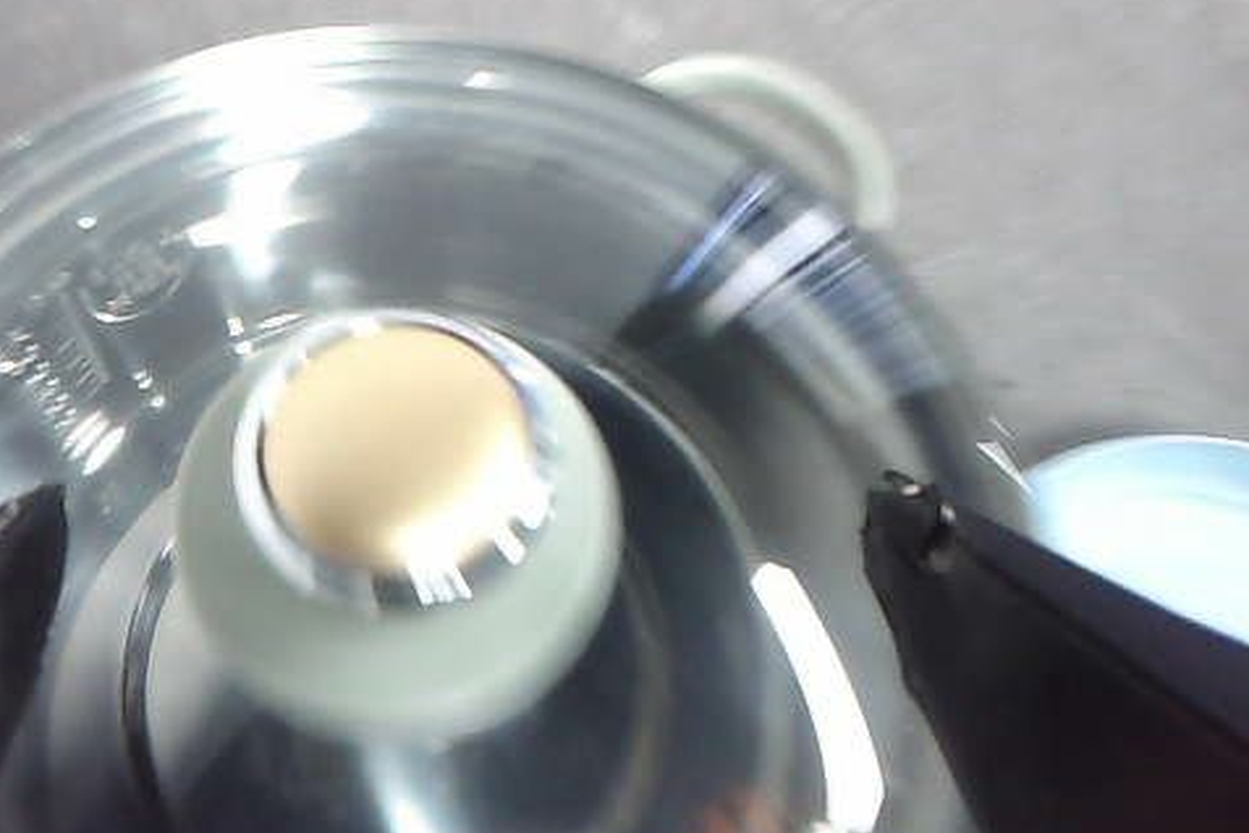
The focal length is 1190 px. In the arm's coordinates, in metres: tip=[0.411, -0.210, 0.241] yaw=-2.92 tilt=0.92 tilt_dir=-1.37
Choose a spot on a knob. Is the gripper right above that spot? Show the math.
Knob: pixel (396, 506)
Spot straight below the gripper: (464, 641)
Gap right in the image: about -0.010 m
Gap up in the image: about 0.015 m
Image right, in the arm's axes = (cos(yaw), sin(yaw)) = (cos(-2.92), sin(-2.92)) = (-0.976, -0.220)
Image up, in the arm's axes = (-sin(yaw), cos(yaw)) = (0.220, -0.976)
Move = gap right * image right + gap up * image up = -0.010 * (-0.976, -0.220) + 0.015 * (0.220, -0.976) = (0.013, -0.012) m
Goal = tip + move = (0.411, -0.210) + (0.013, -0.012) = (0.424, -0.222) m
Length of the move = sqrt(0.013^2 + (-0.012)^2) = 0.018 m
Lined up (within 0.02 m)? 0.018 < 0.02, so yes
